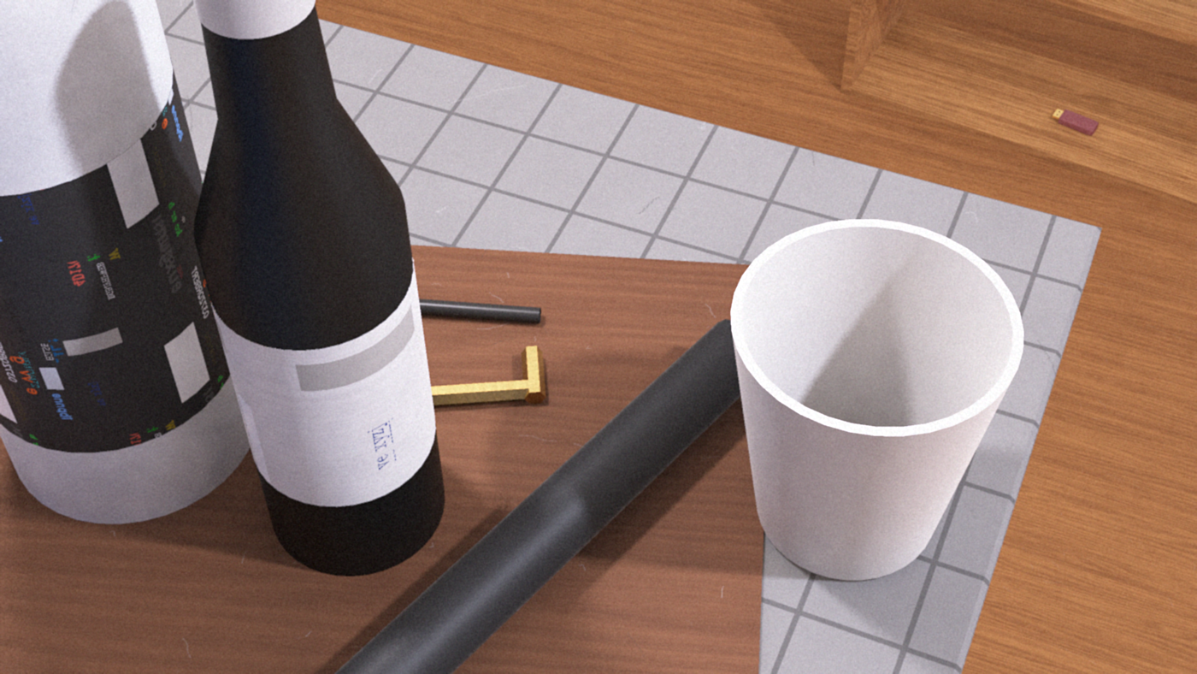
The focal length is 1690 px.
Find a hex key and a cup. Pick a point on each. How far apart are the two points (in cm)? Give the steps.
Hex key: at (501, 389), depth ≈ 60.6 cm
Cup: at (871, 363), depth ≈ 57.2 cm
Offset across the image ≈ 12.8 cm
Depth offset = 60.6 - 57.2 = 3.4 cm
Distance = sqrt(offset across the image^2 + depth offset^2) = sqrt(12.8^2 + 3.4^2) = 13.2 cm
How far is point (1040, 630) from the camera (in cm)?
153.5
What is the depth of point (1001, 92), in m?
2.009
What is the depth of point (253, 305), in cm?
46.5
